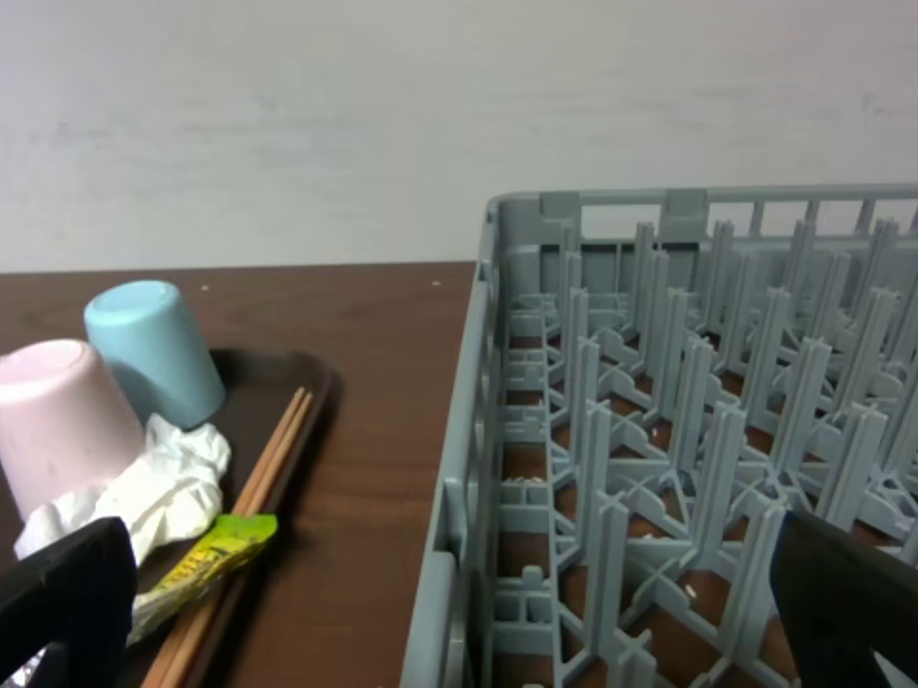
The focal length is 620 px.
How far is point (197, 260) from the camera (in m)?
0.640
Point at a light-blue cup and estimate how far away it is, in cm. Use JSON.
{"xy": [146, 337], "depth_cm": 37.0}
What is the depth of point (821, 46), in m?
0.501
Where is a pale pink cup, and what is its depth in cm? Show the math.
Position in the image: (65, 429)
Opposite edges: (25, 348), (86, 484)
Size in pixels = sqrt((86 - 25)^2 + (484 - 348)^2) = 149 px
Actual size ≈ 8.0 cm
Distance from the camera = focal length * actual size / size in pixels = 620 * 8.0 / 149 = 33.3 cm
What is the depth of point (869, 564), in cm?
7.2
